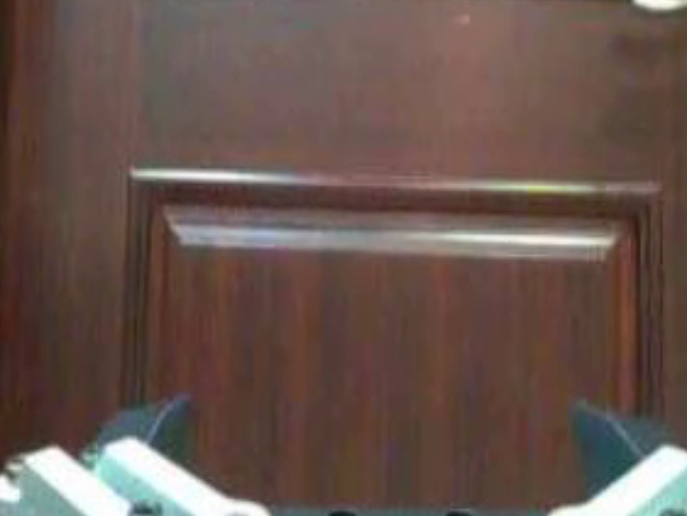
The spot at pixel x=446, y=377 appears at a camera distance of 68 cm.
As the crow flies, the spot at pixel x=18, y=258 to the spot at pixel x=333, y=35 is 31 cm.
The camera sees the spot at pixel x=473, y=218 at a depth of 68 cm.
The depth of the spot at pixel x=350, y=248 is 68 cm.
